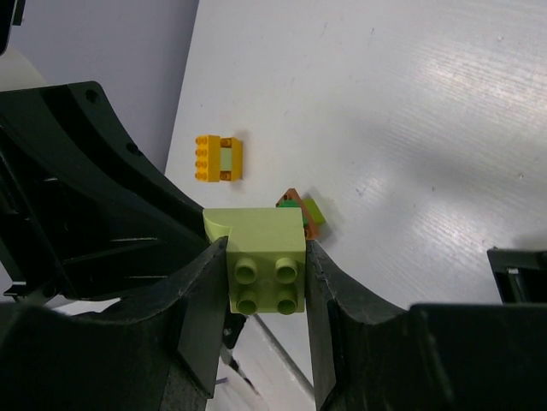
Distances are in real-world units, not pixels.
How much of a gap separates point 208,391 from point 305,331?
33.0cm

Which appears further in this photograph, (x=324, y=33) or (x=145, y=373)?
(x=324, y=33)

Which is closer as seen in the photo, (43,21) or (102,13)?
(43,21)

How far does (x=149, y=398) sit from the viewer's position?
6.4 cm

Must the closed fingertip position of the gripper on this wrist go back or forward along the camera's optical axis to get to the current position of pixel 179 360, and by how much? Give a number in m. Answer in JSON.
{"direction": "back", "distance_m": 0.076}

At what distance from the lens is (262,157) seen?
454 millimetres

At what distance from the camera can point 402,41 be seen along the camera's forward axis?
0.30 m

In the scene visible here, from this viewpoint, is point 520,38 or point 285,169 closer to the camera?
point 520,38

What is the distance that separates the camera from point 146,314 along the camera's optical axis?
0.07 meters

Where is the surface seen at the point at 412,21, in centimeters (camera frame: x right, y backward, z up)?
(11.5, -29.0, 15.8)

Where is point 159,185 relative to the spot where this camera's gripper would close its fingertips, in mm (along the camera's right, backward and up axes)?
(-55, -18, 28)

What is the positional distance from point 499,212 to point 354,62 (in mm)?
195

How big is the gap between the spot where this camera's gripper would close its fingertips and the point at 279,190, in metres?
0.29

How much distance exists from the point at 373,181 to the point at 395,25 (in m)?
0.14

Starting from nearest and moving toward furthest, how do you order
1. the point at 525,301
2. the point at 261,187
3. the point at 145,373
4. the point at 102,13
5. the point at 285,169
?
the point at 145,373 < the point at 525,301 < the point at 285,169 < the point at 261,187 < the point at 102,13

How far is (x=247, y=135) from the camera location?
477 mm

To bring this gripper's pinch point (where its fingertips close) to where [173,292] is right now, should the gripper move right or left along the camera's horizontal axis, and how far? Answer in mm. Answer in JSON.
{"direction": "left", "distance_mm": 22}

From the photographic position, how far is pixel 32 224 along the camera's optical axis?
0.15 m

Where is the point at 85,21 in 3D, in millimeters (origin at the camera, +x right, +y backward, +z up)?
(-306, -521, 286)

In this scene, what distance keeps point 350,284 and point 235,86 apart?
17.80 inches

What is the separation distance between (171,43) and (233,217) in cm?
57.3

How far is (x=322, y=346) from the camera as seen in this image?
0.261ft

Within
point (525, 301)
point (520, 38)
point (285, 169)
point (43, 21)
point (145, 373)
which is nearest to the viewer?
point (145, 373)

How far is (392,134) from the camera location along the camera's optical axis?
31.0 centimetres

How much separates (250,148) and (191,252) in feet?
1.09

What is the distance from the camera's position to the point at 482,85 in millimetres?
252

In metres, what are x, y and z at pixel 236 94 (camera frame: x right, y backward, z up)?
(-0.064, -0.491, 0.160)
